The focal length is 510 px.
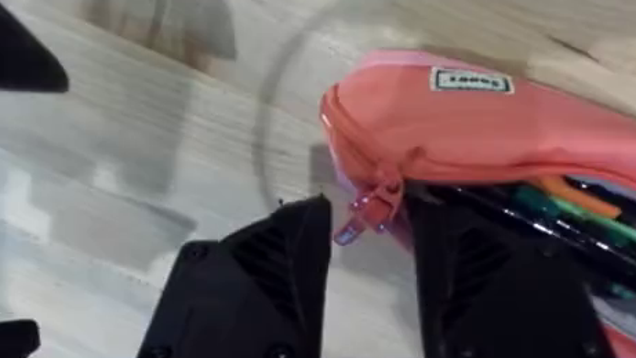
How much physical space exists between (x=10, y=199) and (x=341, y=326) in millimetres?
219

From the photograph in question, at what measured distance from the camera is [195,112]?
29.5 cm

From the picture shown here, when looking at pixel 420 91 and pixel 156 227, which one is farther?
pixel 156 227

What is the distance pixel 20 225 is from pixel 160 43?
0.495ft

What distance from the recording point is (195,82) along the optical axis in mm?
290

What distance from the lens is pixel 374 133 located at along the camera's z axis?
0.218 m

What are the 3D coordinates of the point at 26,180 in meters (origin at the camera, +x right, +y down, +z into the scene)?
(-0.176, 0.001, 0.326)

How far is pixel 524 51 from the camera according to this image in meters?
0.254

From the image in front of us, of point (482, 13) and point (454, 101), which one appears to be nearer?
point (454, 101)

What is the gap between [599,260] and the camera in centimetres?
24.4

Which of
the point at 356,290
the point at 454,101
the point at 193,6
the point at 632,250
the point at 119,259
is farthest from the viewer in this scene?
the point at 119,259

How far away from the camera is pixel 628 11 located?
24.0 cm

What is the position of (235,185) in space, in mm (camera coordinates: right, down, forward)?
(-48, 4, 302)

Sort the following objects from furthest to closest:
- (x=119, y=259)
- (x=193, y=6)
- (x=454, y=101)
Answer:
(x=119, y=259), (x=193, y=6), (x=454, y=101)

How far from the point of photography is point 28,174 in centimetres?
32.4

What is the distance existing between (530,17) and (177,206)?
0.225 meters

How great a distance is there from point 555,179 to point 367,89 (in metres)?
0.098

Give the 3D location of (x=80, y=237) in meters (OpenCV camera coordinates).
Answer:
(-0.146, 0.036, 0.330)

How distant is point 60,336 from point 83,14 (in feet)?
0.682

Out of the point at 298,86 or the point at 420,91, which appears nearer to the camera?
the point at 420,91

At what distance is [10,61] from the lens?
14.7 cm

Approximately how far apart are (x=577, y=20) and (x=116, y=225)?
0.287m

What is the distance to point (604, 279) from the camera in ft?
0.811
